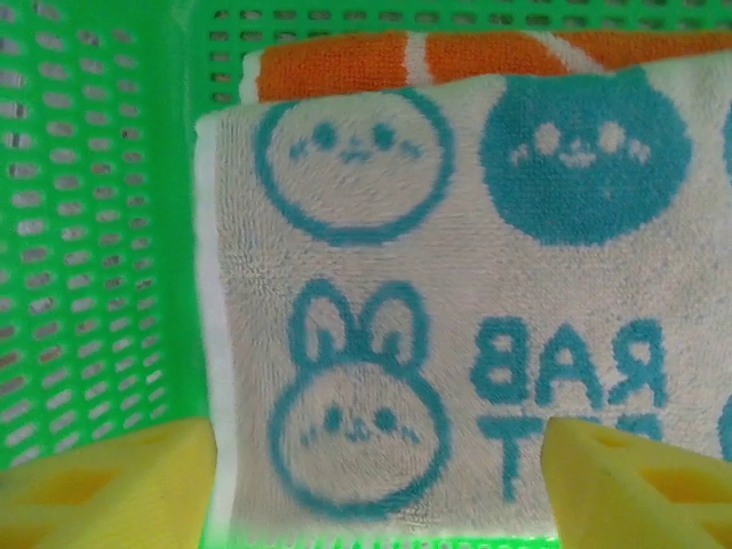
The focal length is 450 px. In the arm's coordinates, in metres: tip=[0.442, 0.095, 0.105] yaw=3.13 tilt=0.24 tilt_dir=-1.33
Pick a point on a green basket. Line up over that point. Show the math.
Green basket: pixel (93, 229)
Where the gripper would land: (386, 369)
Gap right in the picture ≈ -0.084 m
Gap up in the picture ≈ 0.041 m
Picture right, in the arm's axes = (cos(yaw), sin(yaw)) = (cos(3.13), sin(3.13)) = (-1.000, 0.012)
Picture up, in the arm's axes = (-sin(yaw), cos(yaw)) = (-0.012, -1.000)
Move = gap right × picture right + gap up × picture up = -0.084 × (-1.000, 0.012) + 0.041 × (-0.012, -1.000) = (0.084, -0.042) m
New position = tip + move = (0.442, 0.095) + (0.084, -0.042) = (0.526, 0.053) m
Distance to move = √(0.084² + (-0.042)²) = 0.094 m
Already lined up (within 0.02 m)? 0.094 ≥ 0.02, so no
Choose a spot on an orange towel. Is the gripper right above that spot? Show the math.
Orange towel: pixel (480, 55)
Where the gripper would land: (386, 369)
Gap right in the picture ≈ 0.027 m
Gap up in the picture ≈ 0.088 m
Picture right, in the arm's axes = (cos(yaw), sin(yaw)) = (cos(3.13), sin(3.13)) = (-1.000, 0.012)
Picture up, in the arm's axes = (-sin(yaw), cos(yaw)) = (-0.012, -1.000)
Move = gap right × picture right + gap up × picture up = 0.027 × (-1.000, 0.012) + 0.088 × (-0.012, -1.000) = (-0.028, -0.088) m
New position = tip + move = (0.442, 0.095) + (-0.028, -0.088) = (0.414, 0.007) m
Distance to move = √((-0.028)² + (-0.088)²) = 0.092 m
Lined up (within 0.02 m)? 0.092 ≥ 0.02, so no
